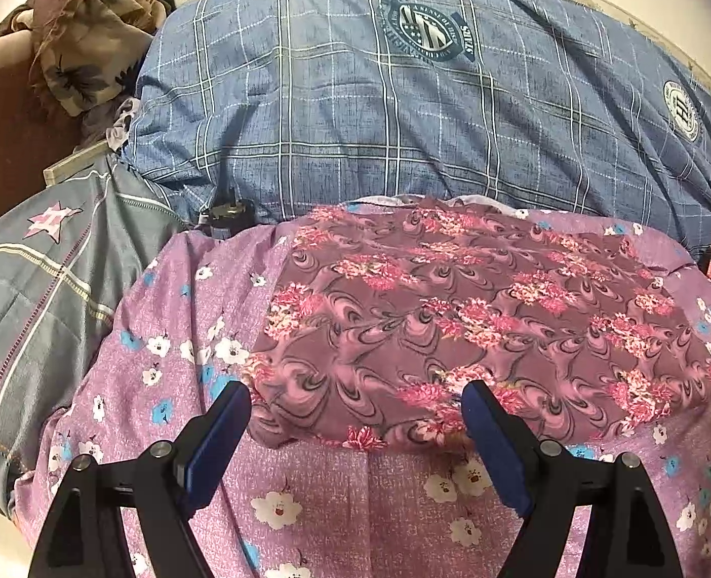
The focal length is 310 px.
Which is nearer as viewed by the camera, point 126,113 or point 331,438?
point 331,438

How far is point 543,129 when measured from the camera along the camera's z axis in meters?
0.34

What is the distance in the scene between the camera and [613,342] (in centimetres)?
19.0

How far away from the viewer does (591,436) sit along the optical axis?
0.451ft

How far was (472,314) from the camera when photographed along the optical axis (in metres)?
0.22

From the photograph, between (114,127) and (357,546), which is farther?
(114,127)

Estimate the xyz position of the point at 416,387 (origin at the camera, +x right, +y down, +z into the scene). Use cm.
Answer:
(3.7, 5.9, 17.9)

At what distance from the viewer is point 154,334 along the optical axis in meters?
0.24

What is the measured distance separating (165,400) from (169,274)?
0.16 meters

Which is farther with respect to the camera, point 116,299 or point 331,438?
point 116,299

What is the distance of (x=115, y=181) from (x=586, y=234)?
0.69 metres

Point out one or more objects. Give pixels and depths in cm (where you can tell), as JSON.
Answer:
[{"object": "grey star-print pillow", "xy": [41, 282]}, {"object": "purple flowered bedsheet", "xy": [350, 515], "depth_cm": 13.2}, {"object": "brown floral cloth", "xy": [82, 45]}, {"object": "bulky blue checked duvet", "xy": [371, 120], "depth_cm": 36.5}]

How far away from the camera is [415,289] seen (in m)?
0.24

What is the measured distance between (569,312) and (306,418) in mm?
224

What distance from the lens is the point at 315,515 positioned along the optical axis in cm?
13.2

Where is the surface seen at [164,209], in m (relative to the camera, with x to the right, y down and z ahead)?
(-0.268, -0.114, 0.371)

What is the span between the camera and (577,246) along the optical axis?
0.31 meters

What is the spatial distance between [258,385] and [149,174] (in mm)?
414
